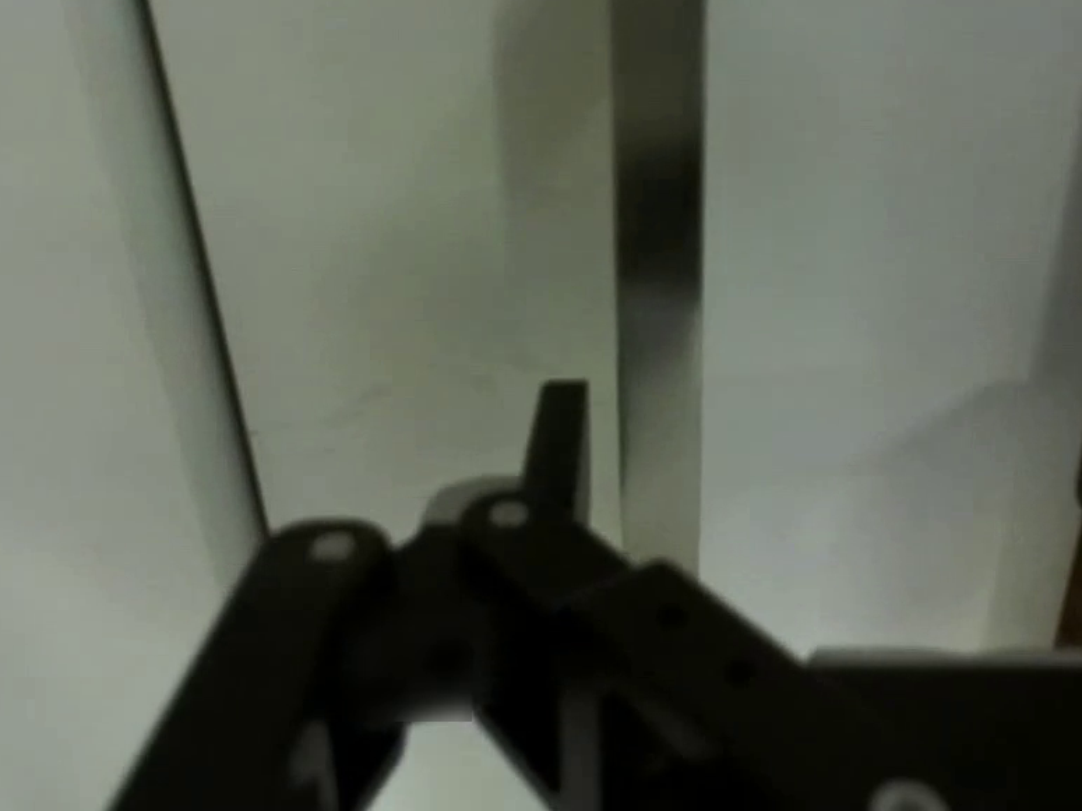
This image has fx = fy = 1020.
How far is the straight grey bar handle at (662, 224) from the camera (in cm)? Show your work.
True span ≈ 1.3 cm
Endpoints: (613, 224), (704, 225)
Span in pixels = √((704 - 613)² + (225 - 224)²) = 91 px
Depth = focal length · true span / span in pixels = 1020 · 1.3 / 91 = 14.6 cm
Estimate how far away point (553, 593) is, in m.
0.100
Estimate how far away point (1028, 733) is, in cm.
8.7
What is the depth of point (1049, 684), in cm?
9.2
